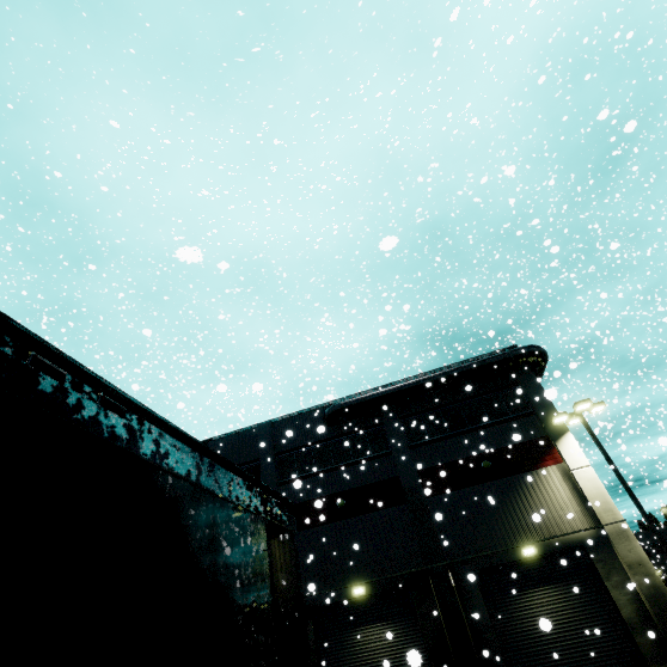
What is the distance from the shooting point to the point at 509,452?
792 inches

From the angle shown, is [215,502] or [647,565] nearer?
[215,502]

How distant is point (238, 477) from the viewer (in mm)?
2323

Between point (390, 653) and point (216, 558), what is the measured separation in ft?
66.7

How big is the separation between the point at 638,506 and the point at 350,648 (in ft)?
46.7

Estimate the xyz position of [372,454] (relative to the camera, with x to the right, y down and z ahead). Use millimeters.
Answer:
(2190, 7104, 21906)

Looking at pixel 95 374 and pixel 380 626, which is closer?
pixel 95 374

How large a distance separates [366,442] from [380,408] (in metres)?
2.25

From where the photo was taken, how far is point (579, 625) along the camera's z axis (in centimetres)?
1580

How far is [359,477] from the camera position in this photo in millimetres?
21354

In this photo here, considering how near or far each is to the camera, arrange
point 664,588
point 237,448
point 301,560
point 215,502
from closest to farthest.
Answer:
point 215,502 → point 664,588 → point 301,560 → point 237,448

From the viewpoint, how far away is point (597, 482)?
1817 cm

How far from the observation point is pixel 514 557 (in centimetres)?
1742

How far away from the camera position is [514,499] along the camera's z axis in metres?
18.8

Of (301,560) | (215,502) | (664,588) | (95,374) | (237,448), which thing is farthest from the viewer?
(237,448)

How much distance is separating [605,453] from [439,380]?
8265 mm

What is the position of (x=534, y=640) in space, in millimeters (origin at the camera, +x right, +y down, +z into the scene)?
(8405, 12926, 15866)

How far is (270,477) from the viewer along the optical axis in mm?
22490

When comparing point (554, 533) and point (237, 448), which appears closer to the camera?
point (554, 533)

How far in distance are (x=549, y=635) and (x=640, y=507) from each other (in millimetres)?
6636

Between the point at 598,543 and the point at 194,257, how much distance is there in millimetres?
21519

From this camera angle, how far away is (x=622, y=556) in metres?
16.4

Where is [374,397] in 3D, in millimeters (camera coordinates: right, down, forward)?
(2380, 3886, 22545)
